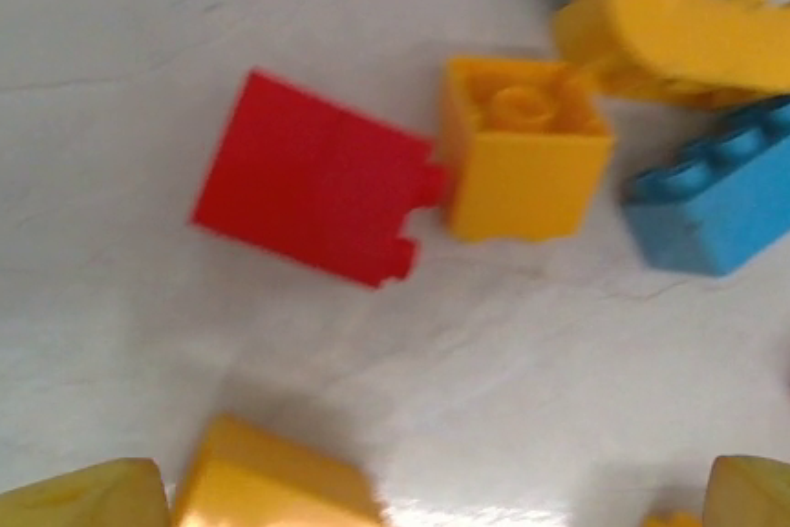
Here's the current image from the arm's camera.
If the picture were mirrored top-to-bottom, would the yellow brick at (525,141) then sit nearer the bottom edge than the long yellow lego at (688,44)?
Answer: No.
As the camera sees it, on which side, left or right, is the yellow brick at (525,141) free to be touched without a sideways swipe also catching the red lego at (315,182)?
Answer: Right.
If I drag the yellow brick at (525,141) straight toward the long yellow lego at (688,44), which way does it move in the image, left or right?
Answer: Right.
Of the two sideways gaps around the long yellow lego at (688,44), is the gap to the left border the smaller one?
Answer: No.
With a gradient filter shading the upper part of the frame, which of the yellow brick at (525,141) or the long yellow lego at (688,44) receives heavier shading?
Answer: The long yellow lego.
